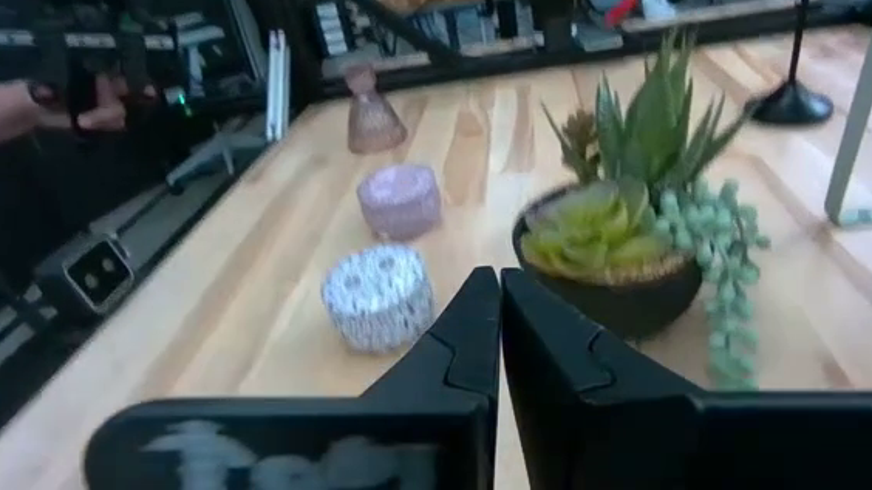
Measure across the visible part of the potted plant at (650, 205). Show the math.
True size: about 10.2 cm
Endpoints: (544, 195), (755, 215)
Size in pixels = sqrt((755 - 544)^2 + (215 - 195)^2) = 212 px
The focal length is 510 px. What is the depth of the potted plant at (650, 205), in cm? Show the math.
Depth = focal length * true size / size in pixels = 510 * 10.2 / 212 = 24.5 cm
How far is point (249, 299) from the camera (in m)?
0.359
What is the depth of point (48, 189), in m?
2.160
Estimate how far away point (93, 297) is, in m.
0.354
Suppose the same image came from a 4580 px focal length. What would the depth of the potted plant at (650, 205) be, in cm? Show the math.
Depth = focal length * true size / size in pixels = 4580 * 10.2 / 212 = 220.4 cm
